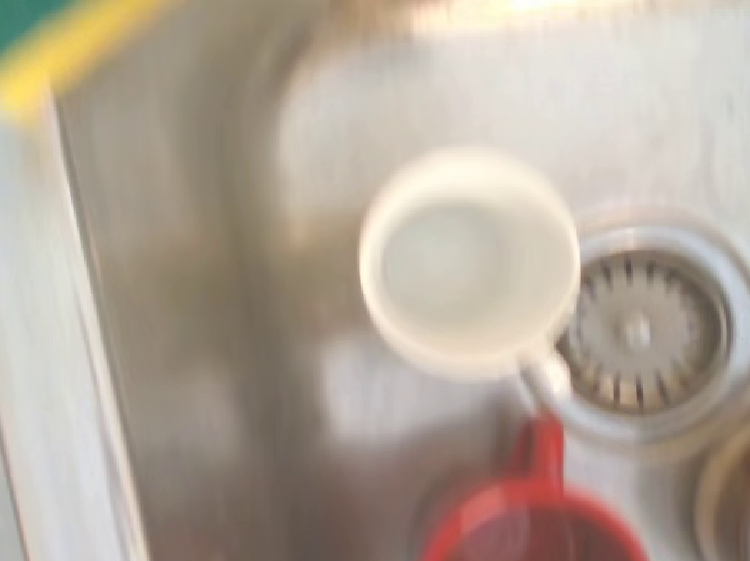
Work out how far the red cup at x=529, y=546 is from the camera's viewpoint. Answer in millimeters. Return JSON. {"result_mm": 427}
depth of the white cup at x=469, y=241
Answer in millimeters. Return JSON. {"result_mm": 393}
Roughly how far is the red cup at x=529, y=546 from the drain at x=647, y=336 in the actual scene (millimeters)? Return JSON. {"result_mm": 120}
Grasp planning: width of the drain at x=647, y=336 (millimeters)? Return JSON. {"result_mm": 76}
